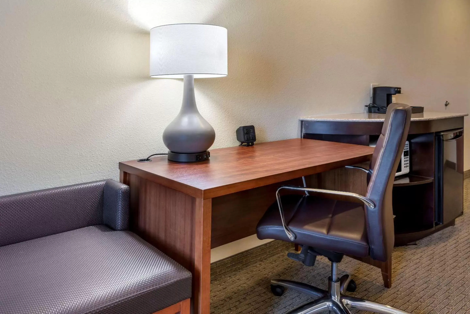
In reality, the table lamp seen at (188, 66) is 1.2 ft wide.
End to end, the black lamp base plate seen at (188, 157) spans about 0.7 ft.
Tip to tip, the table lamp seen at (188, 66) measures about 2.1 ft.
